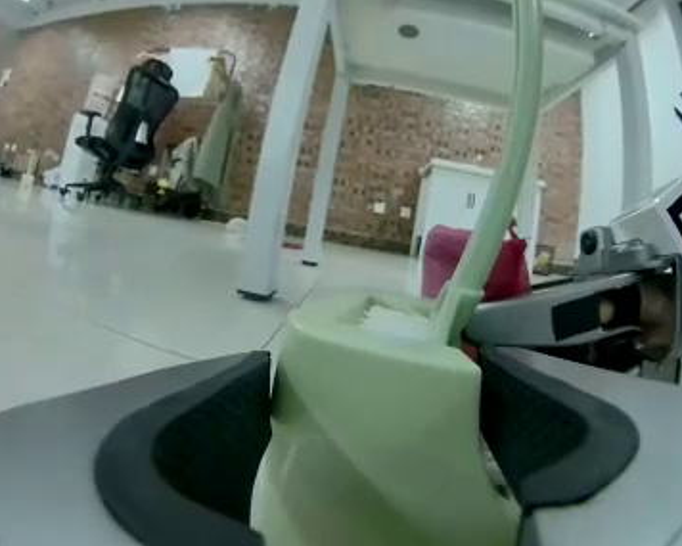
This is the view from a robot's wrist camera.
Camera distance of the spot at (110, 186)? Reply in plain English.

I'd estimate 1.92 metres.

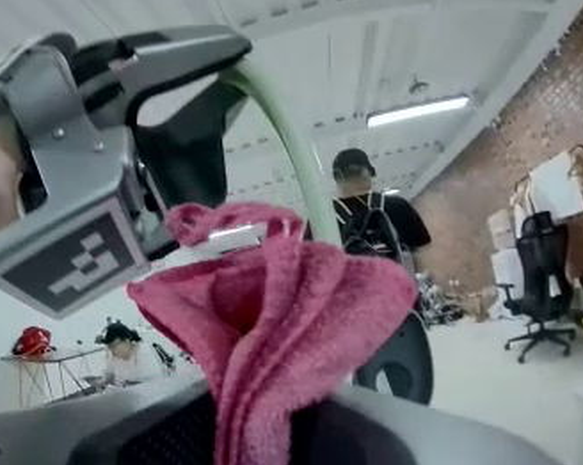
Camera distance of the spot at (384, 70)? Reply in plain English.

I'd estimate 2.53 metres.

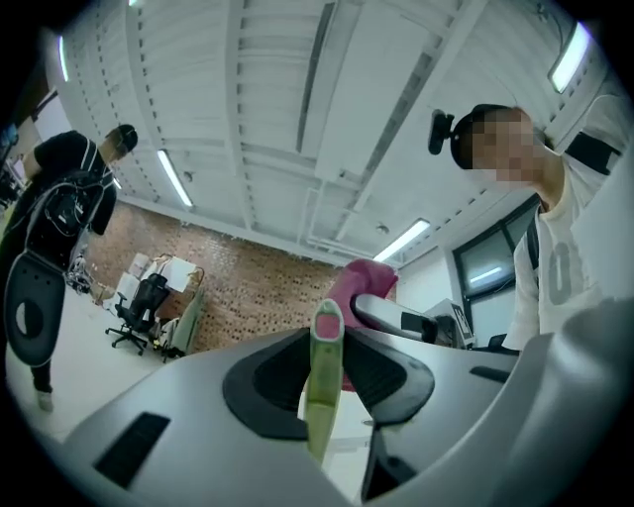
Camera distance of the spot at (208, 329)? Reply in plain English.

I'd estimate 1.99 metres.

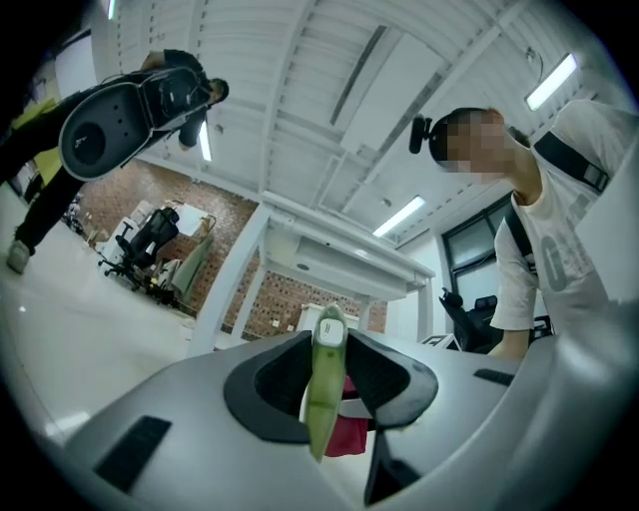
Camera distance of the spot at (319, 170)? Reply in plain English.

I'd estimate 2.51 metres.

